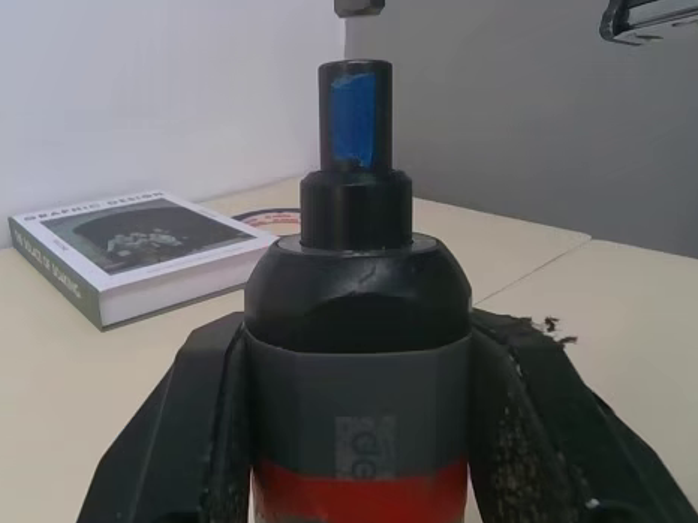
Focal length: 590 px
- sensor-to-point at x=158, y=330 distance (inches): 18
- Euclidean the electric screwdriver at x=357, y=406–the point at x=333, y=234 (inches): 1
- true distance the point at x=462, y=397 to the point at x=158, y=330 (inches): 16
